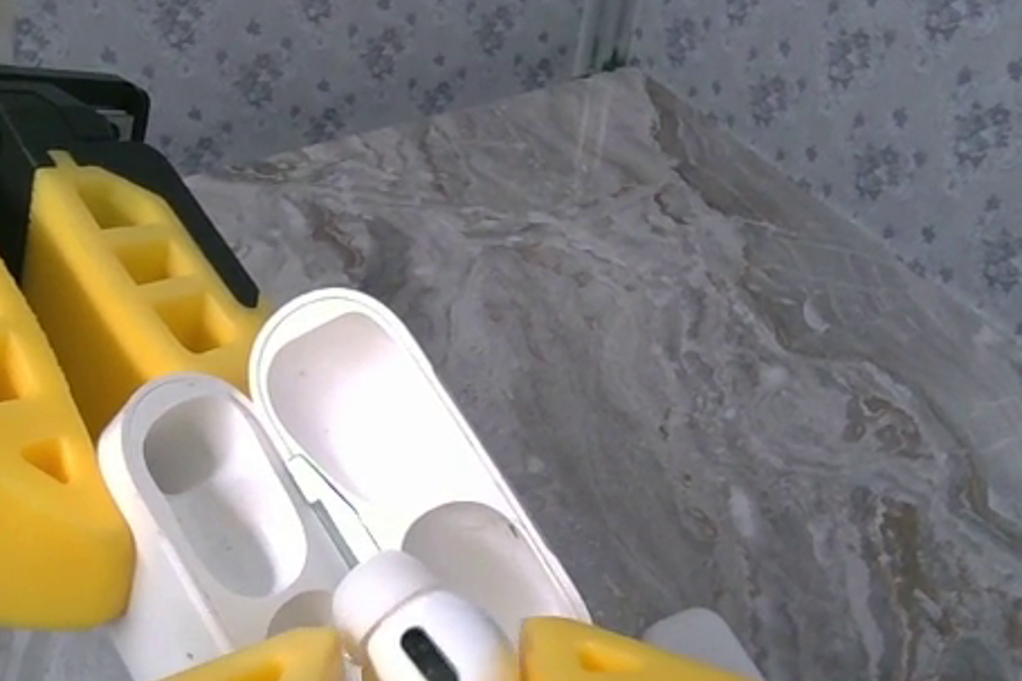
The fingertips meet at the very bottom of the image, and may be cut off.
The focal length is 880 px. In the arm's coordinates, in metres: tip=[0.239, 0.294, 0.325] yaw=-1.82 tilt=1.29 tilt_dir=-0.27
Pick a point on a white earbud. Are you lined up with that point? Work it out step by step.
White earbud: at (430, 673)
Going straight down, the gripper lands at: (431, 662)
Error right in the image ≈ -0.001 m
Error up in the image ≈ -0.004 m
Image right, in the arm's axes = (cos(yaw), sin(yaw)) = (cos(-1.82), sin(-1.82)) = (-0.247, -0.969)
Image up, in the arm's axes = (-sin(yaw), cos(yaw)) = (0.969, -0.247)
Move = error right · image right + error up · image up = -0.001 · (-0.247, -0.969) + (-0.004) · (0.969, -0.247) = (-0.004, 0.002) m
New position = tip + move = (0.239, 0.294) + (-0.004, 0.002) = (0.235, 0.296) m
Distance to move = √((-0.004)² + 0.002²) = 0.004 m
Lined up (within 0.02 m)? 0.004 < 0.02, so yes
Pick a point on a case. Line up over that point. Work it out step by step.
Case: at (205, 488)
Going straight down, the gripper lands at: (431, 662)
Error right in the image ≈ -0.027 m
Error up in the image ≈ 0.022 m
Image right, in the arm's axes = (cos(yaw), sin(yaw)) = (cos(-1.82), sin(-1.82)) = (-0.247, -0.969)
Image up, in the arm's axes = (-sin(yaw), cos(yaw)) = (0.969, -0.247)
Move = error right · image right + error up · image up = -0.027 · (-0.247, -0.969) + 0.022 · (0.969, -0.247) = (0.028, 0.021) m
New position = tip + move = (0.239, 0.294) + (0.028, 0.021) = (0.267, 0.315) m
Distance to move = √(0.028² + 0.021²) = 0.035 m
Lined up already (within 0.02 m)? 0.035 ≥ 0.02, so no
